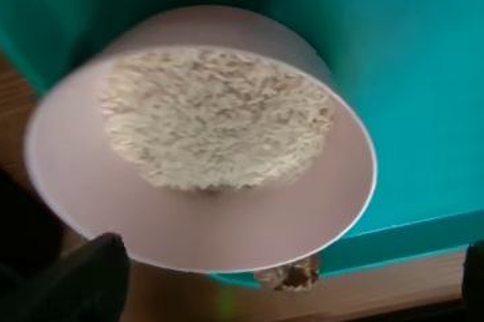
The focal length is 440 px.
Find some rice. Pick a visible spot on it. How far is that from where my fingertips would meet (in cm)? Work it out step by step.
Where the fingertips would meet: at (293, 257), depth ≈ 9.5 cm
Rice: at (217, 113), depth ≈ 17.3 cm
Ahead = object depth - fingertip depth = 17.3 - 9.5 = 7.8 cm
Right of the fingertips ≈ -3.1 cm
Down from the fingertips ≈ -2.9 cm
Total distance = sqrt(ahead^2 + right^2 + down^2) = sqrt(7.8^2 + (-3.1)^2 + (-2.9)^2) = 8.9 cm
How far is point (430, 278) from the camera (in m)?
0.302
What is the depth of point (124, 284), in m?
0.095
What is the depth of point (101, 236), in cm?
8.9
